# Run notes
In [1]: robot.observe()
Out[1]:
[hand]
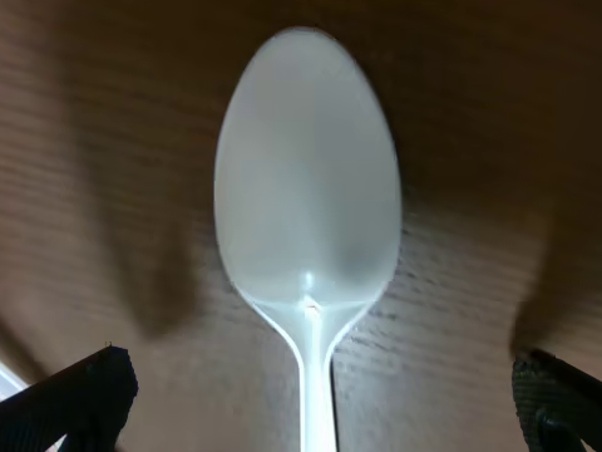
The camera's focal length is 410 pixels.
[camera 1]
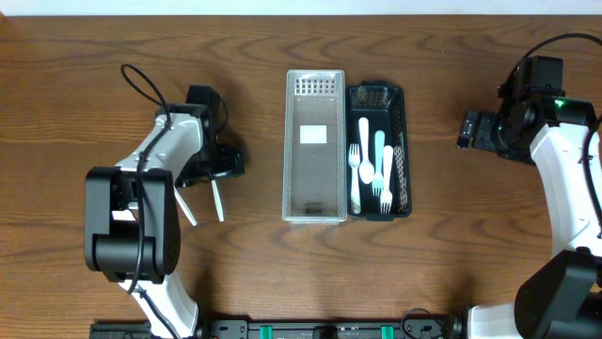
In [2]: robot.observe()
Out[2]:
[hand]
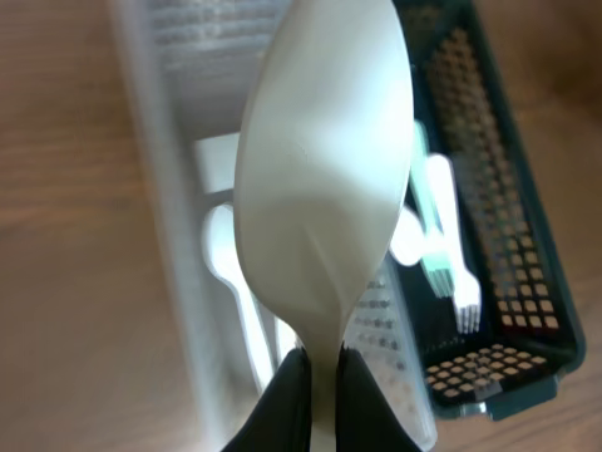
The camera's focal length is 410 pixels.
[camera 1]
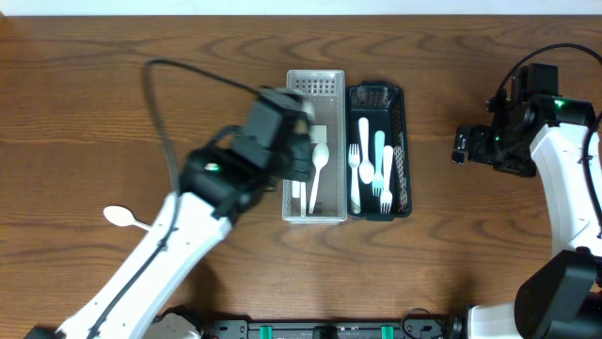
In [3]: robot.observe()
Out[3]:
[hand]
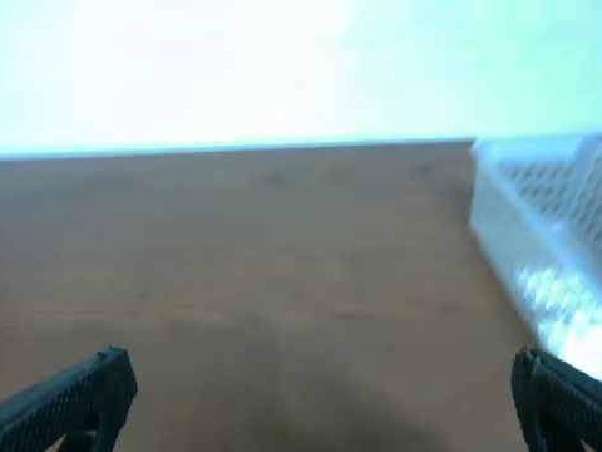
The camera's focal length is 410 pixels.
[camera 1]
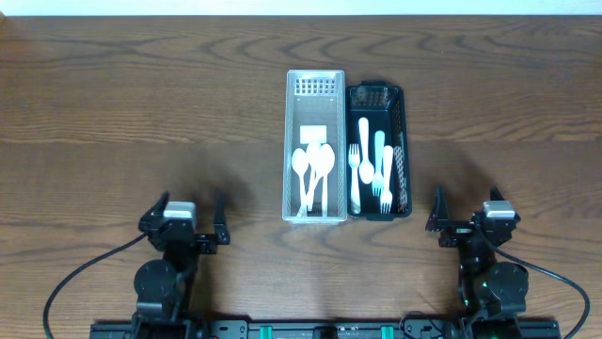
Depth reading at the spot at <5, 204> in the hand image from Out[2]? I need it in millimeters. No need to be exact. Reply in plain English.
Somewhere near 303 mm.
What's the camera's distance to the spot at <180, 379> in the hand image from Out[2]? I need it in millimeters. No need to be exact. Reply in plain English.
Somewhere near 303 mm.
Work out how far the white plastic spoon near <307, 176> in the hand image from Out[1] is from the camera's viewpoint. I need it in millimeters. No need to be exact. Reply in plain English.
77 mm or so.
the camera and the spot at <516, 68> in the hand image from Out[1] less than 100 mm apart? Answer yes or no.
yes
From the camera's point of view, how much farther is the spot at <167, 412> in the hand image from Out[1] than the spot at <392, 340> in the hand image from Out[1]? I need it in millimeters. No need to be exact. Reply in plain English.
The spot at <167, 412> in the hand image from Out[1] is 21 mm farther back.
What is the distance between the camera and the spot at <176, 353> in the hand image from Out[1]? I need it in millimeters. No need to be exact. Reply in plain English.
The camera is 108 mm from the spot at <176, 353> in the hand image from Out[1].
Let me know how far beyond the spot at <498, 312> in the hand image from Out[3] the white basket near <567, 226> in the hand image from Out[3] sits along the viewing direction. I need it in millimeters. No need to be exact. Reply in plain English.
It's 86 mm farther away.
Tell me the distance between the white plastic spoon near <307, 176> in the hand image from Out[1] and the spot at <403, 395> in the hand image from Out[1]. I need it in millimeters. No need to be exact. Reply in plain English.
Just about 68 mm.
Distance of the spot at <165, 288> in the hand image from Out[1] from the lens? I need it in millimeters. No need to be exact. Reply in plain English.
The camera is 99 mm from the spot at <165, 288> in the hand image from Out[1].
